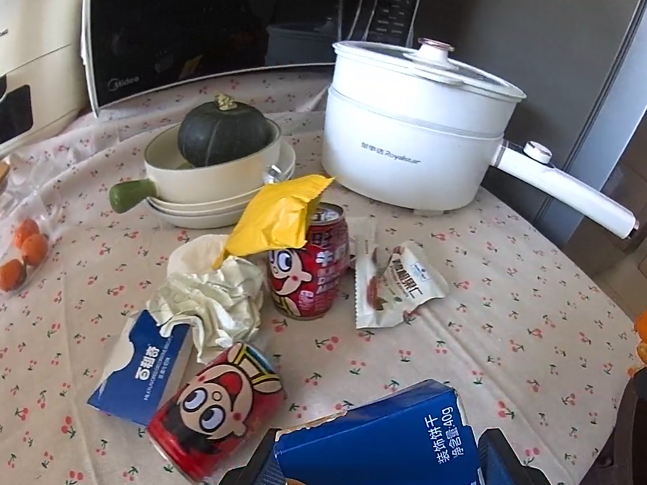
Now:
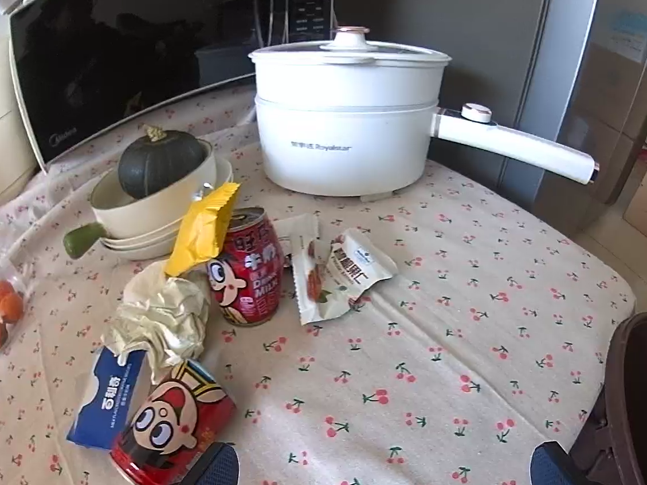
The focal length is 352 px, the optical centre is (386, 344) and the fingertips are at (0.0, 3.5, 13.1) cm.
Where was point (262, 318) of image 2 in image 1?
[316, 313]
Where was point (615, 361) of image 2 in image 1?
[627, 409]
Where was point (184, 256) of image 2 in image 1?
[257, 238]
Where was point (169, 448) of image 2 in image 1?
[218, 433]
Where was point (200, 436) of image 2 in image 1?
[250, 425]
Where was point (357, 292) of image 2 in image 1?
[412, 305]
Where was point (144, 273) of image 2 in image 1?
[194, 243]
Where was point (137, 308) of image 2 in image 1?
[191, 281]
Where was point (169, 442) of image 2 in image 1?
[220, 427]
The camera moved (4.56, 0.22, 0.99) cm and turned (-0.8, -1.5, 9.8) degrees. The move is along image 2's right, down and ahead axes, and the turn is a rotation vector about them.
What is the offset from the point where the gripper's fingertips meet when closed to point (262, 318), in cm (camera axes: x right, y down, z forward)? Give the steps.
Same point in image 1: (316, 313)
Lens distortion: too large to triangulate
Depth by eye ≈ 26.2 cm
Right of the camera ≈ -9.7 cm
Down from the camera ≈ -2.1 cm
Offset = (right, down, depth) - fingertips = (-9.7, -2.1, 26.2) - (0.0, 3.5, 13.1) = (-9.7, -5.6, 13.1) cm
Between the fingers? no
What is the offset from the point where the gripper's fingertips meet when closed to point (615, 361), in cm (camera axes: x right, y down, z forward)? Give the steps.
Same point in image 1: (627, 409)
Lens distortion: too large to triangulate
Depth by eye ≈ 26.1 cm
Right of the camera ≈ 20.1 cm
Down from the camera ≈ 1.5 cm
Offset = (right, down, depth) - fingertips = (20.1, 1.5, 26.1) - (0.0, 3.5, 13.1) = (20.1, -2.0, 13.0) cm
Between the fingers? no
